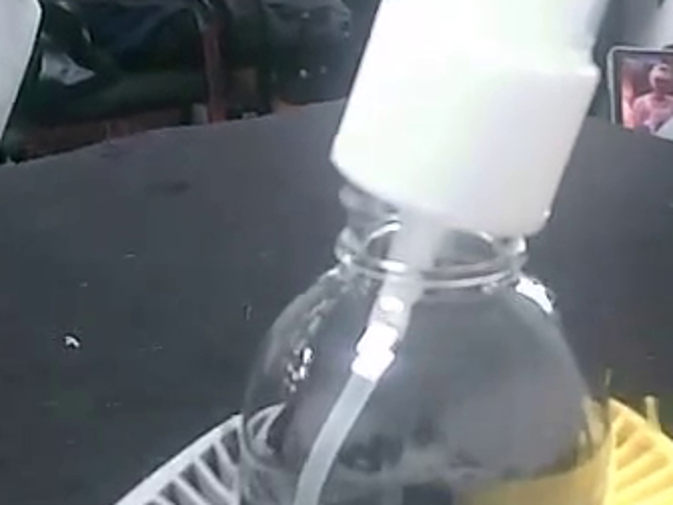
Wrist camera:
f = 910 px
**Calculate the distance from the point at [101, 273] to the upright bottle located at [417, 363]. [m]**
roughly 0.261 m

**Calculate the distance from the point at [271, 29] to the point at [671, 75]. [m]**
roughly 0.884 m

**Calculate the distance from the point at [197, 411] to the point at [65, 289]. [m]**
roughly 0.090 m

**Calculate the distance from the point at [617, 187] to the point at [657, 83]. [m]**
roughly 1.400 m

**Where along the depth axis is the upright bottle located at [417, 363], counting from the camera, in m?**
roughly 0.091 m

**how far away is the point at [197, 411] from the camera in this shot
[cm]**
roughly 25.8 cm

